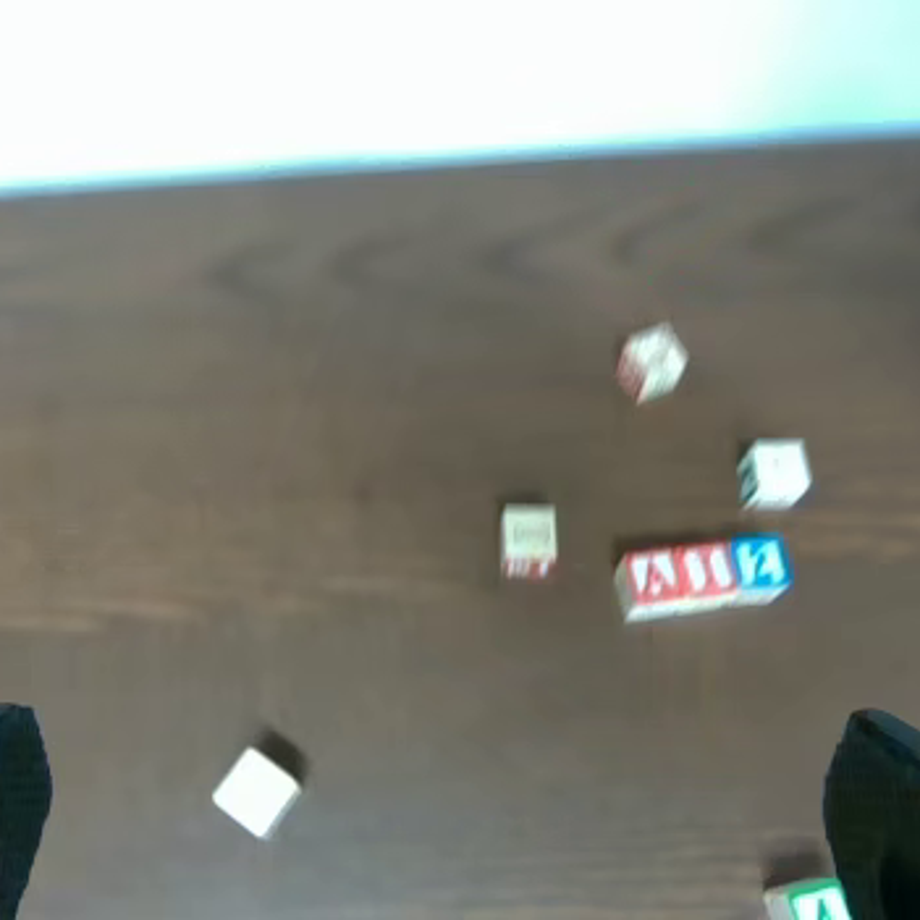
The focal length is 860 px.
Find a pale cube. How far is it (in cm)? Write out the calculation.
Location: (651, 355)
Edges: (619, 379), (682, 348)
Apparent size = sqrt((682 - 619)**2 + (379 - 348)**2) = 70 px
Real size ~ 4.5 cm
Distance = focal length * real size / apparent size = 860 * 4.5 / 70 = 55.3 cm
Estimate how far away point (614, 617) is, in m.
0.498
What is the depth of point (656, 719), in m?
0.471
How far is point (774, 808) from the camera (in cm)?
45.1
